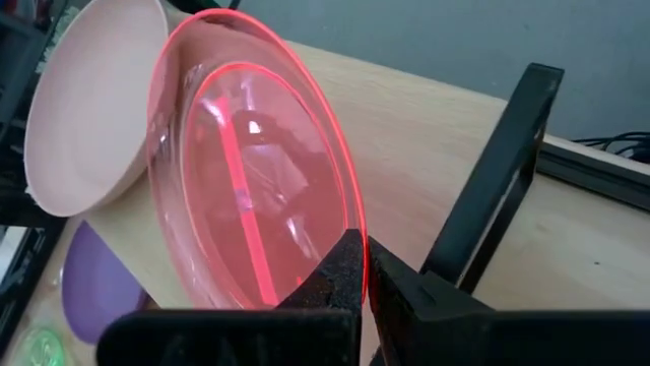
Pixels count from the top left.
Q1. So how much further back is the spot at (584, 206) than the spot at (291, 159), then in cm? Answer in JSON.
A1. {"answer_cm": 9.6}

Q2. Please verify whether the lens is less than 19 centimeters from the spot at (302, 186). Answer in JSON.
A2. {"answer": true}

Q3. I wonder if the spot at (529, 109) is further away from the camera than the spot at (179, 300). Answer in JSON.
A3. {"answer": false}

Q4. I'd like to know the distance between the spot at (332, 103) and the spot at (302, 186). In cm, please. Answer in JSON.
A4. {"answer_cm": 6.4}

